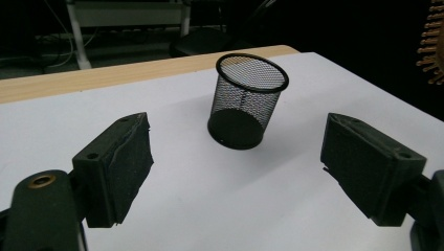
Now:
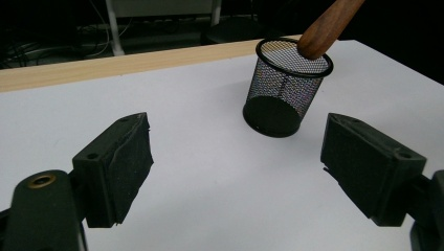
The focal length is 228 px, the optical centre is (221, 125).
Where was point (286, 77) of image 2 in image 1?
[245, 93]
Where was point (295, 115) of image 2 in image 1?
[259, 127]
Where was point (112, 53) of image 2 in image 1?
[77, 64]
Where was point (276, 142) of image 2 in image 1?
[241, 154]
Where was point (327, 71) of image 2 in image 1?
[283, 86]
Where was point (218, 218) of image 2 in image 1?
[182, 236]
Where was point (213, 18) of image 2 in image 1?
[182, 28]
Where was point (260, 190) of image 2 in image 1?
[224, 204]
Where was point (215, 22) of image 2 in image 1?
[184, 33]
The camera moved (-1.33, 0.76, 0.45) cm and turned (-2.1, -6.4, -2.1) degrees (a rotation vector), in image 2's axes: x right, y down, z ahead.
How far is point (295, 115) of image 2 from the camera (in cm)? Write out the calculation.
Same point in image 1: (259, 127)
Lens distortion: small
With the camera's turn undone = (259, 127) rotated by (2.1, 6.4, 2.1) degrees = (286, 120)
Disparity in x = 286 - 295 = -9 px, too small to triangulate
Estimated depth: about 28.0 cm
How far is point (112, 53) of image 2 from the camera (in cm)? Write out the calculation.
Same point in image 1: (77, 64)
Lens distortion: small
With the camera's turn undone = (77, 64) rotated by (2.1, 6.4, 2.1) degrees = (111, 54)
Disparity in x = 111 - 112 = -1 px, too small to triangulate
Estimated depth: about 158.3 cm
